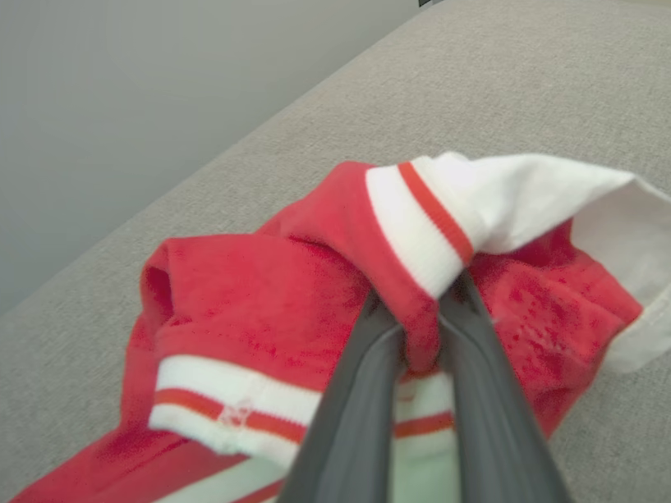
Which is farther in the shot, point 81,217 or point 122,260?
point 81,217

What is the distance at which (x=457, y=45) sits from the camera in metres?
0.378

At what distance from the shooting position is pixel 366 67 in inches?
15.87

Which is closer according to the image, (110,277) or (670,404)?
(670,404)

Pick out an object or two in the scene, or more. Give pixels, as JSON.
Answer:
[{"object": "garment", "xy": [244, 308]}]

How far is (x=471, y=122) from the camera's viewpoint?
285 millimetres

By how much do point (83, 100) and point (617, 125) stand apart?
50.9 centimetres

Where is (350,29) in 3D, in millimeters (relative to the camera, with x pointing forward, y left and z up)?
(615, -22, 350)

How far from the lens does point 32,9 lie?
39.2cm

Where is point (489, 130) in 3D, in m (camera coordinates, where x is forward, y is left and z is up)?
(0.274, -0.111, 0.088)

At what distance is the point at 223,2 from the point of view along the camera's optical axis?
19.18 inches

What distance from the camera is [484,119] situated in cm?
28.5

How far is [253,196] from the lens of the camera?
0.975 ft

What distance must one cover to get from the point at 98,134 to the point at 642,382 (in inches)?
21.37

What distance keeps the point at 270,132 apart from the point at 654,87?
321 millimetres

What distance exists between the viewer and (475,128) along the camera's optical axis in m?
0.281

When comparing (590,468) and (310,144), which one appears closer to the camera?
(590,468)

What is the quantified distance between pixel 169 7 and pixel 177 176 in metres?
0.200
